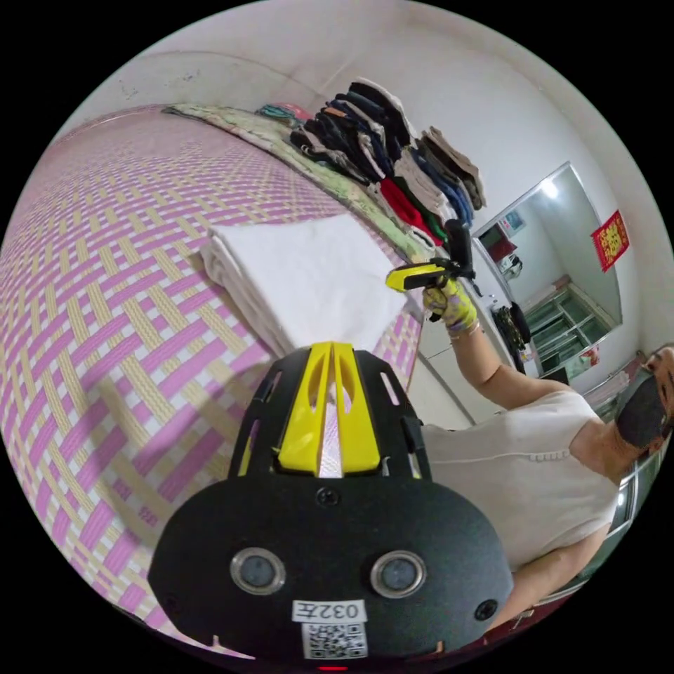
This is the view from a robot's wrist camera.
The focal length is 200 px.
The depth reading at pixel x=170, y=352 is twelve centimetres.
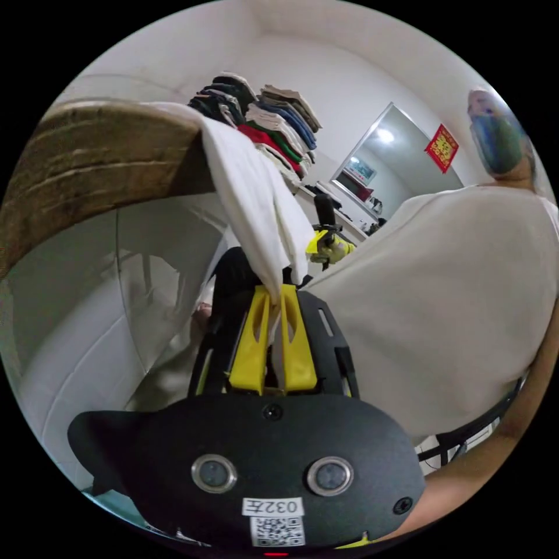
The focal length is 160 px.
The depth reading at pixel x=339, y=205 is one hundred thirty-five centimetres.
